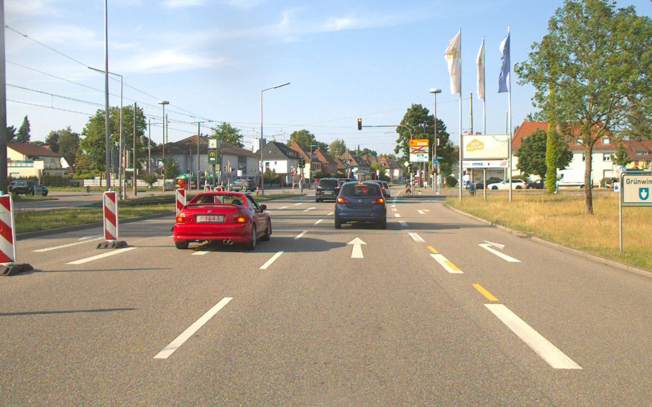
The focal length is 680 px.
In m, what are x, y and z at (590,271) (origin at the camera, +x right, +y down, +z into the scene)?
(4.60, 1.13, 11.69)

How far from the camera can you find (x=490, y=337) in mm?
6657

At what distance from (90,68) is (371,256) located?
38.8 m

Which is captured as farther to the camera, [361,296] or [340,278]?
[340,278]

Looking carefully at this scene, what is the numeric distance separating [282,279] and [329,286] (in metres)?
0.94

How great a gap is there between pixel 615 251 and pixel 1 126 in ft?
55.8

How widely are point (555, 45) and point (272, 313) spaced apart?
2436 cm

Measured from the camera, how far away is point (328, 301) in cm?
863

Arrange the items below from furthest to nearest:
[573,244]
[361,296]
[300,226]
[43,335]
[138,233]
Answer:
[300,226] → [138,233] → [573,244] → [361,296] → [43,335]

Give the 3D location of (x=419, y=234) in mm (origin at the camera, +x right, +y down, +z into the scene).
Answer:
(2659, 846, 19358)

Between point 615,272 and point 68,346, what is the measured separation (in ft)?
30.0

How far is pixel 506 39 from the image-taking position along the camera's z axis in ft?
144

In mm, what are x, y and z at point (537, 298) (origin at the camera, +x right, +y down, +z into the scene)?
(2817, 1205, 8984)

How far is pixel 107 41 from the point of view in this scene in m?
25.5

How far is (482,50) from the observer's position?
47.2 meters

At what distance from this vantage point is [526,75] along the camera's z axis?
99.2 feet

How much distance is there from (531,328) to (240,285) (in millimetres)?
4379

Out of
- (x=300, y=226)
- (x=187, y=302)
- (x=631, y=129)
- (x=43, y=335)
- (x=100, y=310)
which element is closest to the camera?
(x=43, y=335)

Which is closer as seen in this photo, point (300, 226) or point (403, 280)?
point (403, 280)

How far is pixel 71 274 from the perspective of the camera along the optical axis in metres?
10.8

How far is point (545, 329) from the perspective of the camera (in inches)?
279

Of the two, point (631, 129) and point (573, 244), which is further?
point (631, 129)

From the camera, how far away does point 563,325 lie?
287 inches
